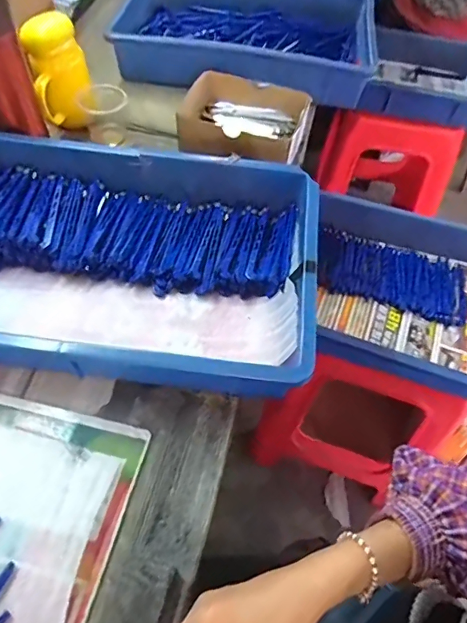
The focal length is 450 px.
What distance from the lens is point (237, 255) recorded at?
1.705ft

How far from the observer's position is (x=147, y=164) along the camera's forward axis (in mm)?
547

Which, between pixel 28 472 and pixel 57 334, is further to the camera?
pixel 57 334

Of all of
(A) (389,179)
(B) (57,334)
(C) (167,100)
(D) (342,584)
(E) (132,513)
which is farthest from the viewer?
(A) (389,179)

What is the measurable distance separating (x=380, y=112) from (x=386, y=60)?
183mm

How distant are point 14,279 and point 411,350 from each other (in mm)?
549

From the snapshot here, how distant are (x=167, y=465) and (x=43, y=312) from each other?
0.21 m

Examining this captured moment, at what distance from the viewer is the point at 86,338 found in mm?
467

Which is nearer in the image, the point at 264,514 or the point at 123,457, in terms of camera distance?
the point at 123,457

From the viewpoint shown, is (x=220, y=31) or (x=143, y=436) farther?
(x=220, y=31)

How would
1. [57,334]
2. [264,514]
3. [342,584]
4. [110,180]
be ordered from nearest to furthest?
[342,584] < [57,334] < [110,180] < [264,514]

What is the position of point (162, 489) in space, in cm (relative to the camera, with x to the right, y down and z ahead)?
(-6.4, 16.1, 39.8)

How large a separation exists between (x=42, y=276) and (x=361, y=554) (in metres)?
0.43

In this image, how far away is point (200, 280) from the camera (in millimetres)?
508

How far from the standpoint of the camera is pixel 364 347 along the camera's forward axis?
59.4 centimetres

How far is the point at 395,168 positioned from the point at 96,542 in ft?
4.36

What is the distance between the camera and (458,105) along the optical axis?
37.05 inches

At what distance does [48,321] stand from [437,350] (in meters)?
0.55

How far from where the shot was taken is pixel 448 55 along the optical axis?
1.06 metres

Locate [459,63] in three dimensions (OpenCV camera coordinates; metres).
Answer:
(0.528, -0.577, 1.060)

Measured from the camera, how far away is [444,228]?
2.360 ft

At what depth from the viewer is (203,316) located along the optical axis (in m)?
0.50

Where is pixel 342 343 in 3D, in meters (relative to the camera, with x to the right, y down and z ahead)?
(0.148, 0.045, 0.603)
